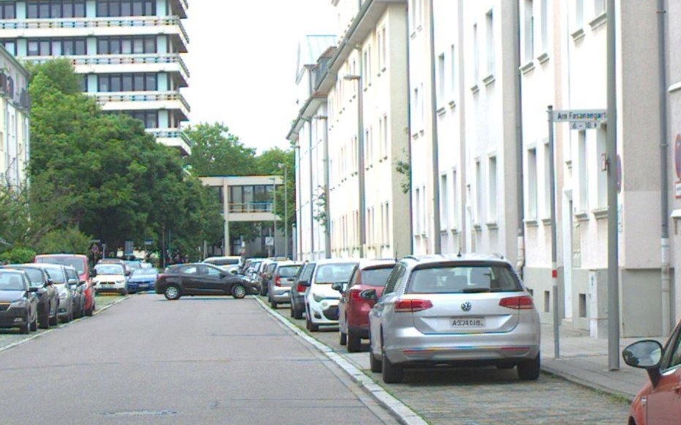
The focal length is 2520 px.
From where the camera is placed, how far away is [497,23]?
56.0 m

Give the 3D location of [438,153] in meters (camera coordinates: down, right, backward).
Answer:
(-1.78, 2.98, -77.20)

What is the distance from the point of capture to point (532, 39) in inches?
2031

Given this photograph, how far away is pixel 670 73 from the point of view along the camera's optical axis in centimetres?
3873

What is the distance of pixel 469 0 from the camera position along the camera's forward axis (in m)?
63.1

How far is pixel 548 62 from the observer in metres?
50.9

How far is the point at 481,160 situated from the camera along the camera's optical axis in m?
61.0

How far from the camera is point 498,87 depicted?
56.9m

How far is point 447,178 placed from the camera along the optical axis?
2945 inches

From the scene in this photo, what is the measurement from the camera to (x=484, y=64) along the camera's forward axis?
60.4 m

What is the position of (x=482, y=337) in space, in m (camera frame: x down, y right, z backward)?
(1.38, 1.58, -28.12)
